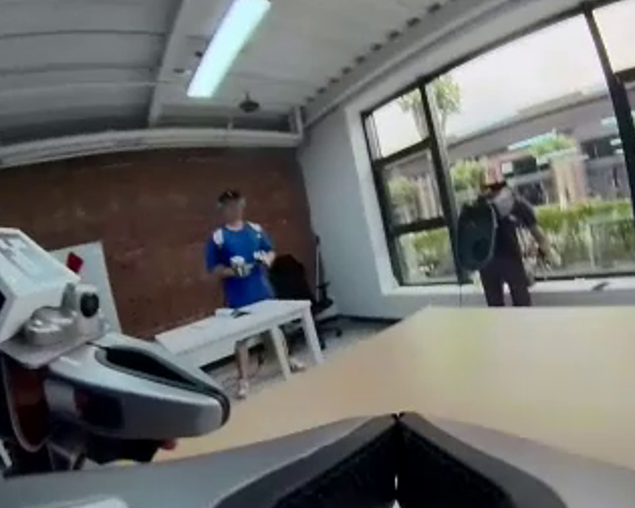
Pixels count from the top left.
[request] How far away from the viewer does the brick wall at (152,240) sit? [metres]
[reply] ~3.06 m
